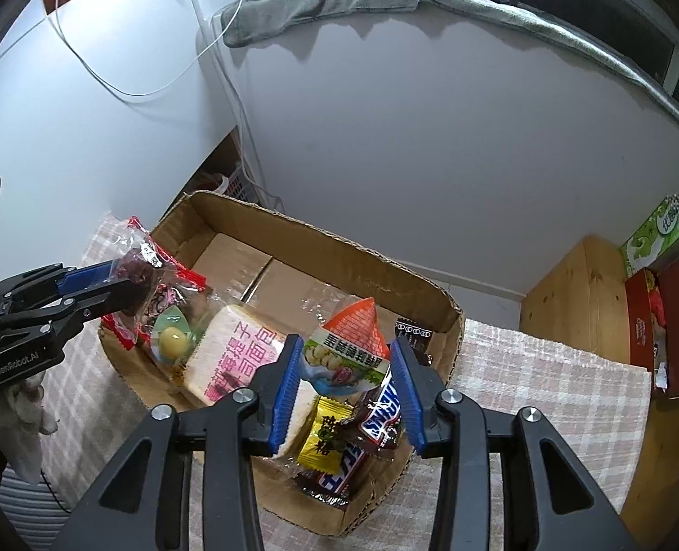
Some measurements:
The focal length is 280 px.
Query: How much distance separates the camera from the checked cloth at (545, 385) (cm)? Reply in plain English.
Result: The depth of the checked cloth at (545, 385) is 17 centimetres.
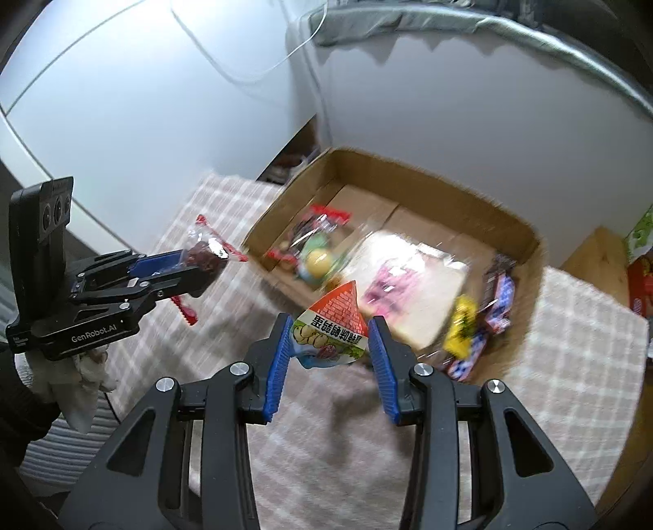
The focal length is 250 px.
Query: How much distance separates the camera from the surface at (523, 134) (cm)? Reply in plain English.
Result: The depth of the surface at (523, 134) is 41 centimetres.
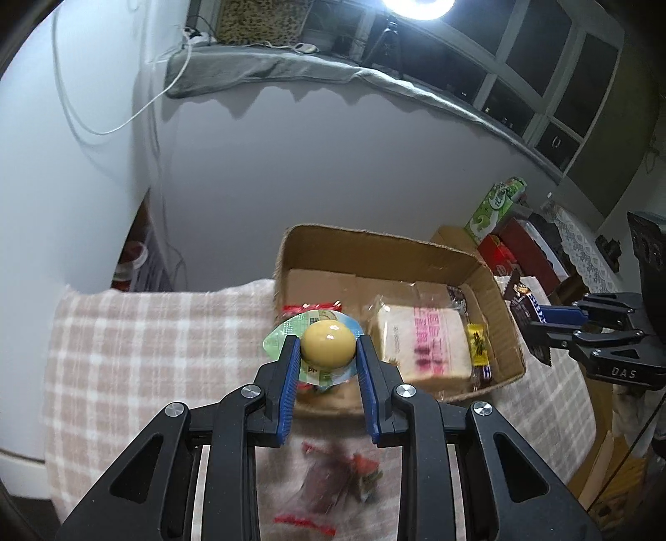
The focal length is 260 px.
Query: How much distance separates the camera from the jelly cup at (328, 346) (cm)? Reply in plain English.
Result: The depth of the jelly cup at (328, 346) is 11 centimetres.
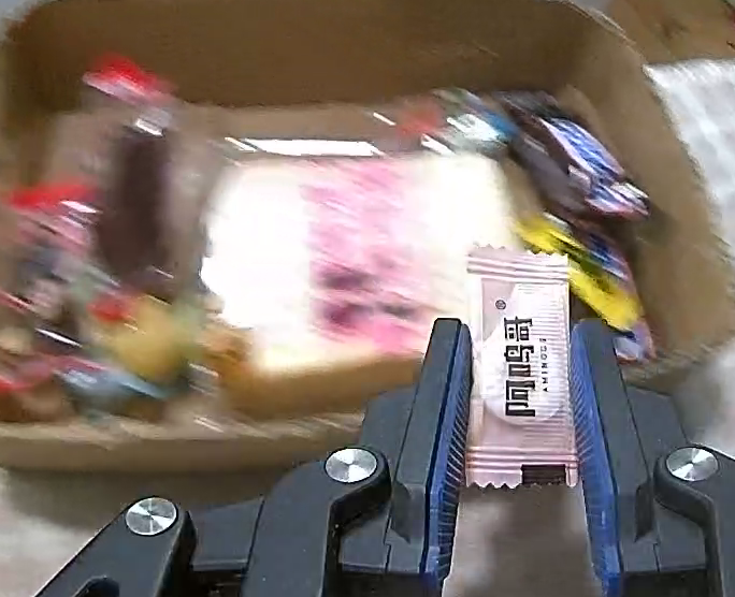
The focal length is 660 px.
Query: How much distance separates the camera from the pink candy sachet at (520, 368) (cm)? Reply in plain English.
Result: The depth of the pink candy sachet at (520, 368) is 12 centimetres.
